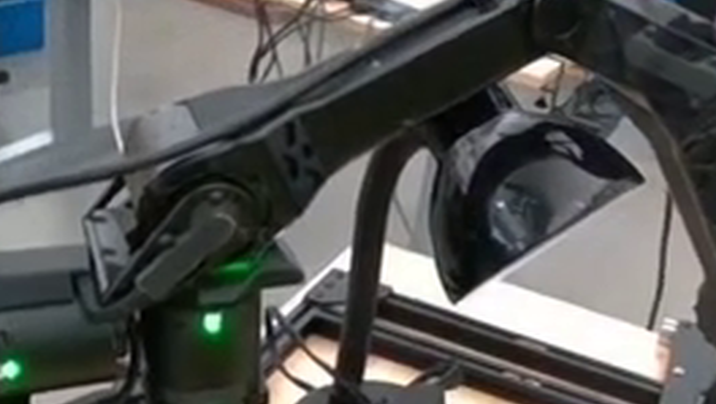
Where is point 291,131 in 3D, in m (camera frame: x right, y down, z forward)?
(-0.027, -0.031, 0.410)

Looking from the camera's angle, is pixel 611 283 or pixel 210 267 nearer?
pixel 210 267

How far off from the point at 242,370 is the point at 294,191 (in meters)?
0.100

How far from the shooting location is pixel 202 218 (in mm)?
394

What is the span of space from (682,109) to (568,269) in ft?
8.015

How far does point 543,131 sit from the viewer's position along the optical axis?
1.554 feet

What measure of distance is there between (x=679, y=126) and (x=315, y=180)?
0.198m

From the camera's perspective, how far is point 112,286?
0.406m

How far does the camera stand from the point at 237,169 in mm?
399

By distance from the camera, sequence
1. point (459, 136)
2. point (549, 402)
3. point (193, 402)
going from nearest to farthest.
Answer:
point (193, 402) < point (459, 136) < point (549, 402)

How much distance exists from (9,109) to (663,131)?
3.135 metres

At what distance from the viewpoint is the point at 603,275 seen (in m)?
2.823

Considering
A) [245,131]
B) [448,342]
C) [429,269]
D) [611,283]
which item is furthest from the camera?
[611,283]

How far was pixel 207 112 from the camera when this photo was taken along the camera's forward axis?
1.391 feet

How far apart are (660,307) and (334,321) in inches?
86.08

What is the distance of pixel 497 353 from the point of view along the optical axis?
0.761m

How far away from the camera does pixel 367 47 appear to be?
1.425 ft

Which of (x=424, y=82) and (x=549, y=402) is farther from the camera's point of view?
(x=549, y=402)

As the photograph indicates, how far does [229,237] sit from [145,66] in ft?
11.316

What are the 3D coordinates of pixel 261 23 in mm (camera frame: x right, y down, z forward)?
(-204, -401, 2124)

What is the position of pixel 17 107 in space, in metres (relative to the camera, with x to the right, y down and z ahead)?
(-1.122, -0.310, 3.329)

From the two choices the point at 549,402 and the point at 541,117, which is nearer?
the point at 541,117

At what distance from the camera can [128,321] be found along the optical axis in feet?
1.412
